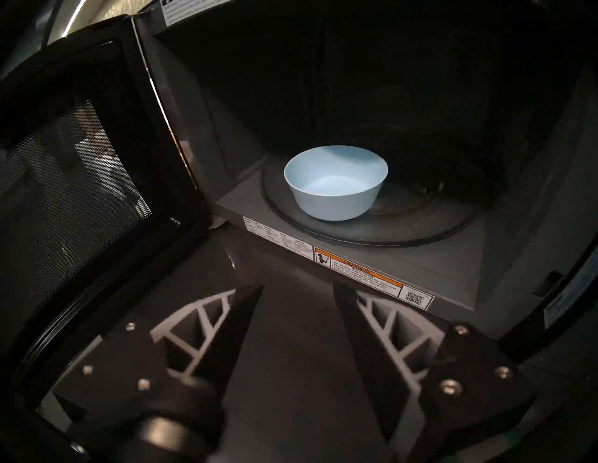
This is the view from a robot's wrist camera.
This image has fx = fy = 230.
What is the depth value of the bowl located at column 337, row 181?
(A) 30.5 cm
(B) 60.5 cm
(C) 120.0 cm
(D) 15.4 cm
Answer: (A) 30.5 cm
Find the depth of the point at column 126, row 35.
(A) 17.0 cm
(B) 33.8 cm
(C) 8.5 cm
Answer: (A) 17.0 cm
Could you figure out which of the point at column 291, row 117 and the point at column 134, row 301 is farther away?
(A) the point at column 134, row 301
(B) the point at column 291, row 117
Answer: (B) the point at column 291, row 117
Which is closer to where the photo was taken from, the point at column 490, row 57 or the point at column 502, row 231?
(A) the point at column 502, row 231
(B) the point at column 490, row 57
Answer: (A) the point at column 502, row 231
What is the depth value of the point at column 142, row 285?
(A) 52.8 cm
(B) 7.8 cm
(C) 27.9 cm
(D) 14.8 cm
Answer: (C) 27.9 cm
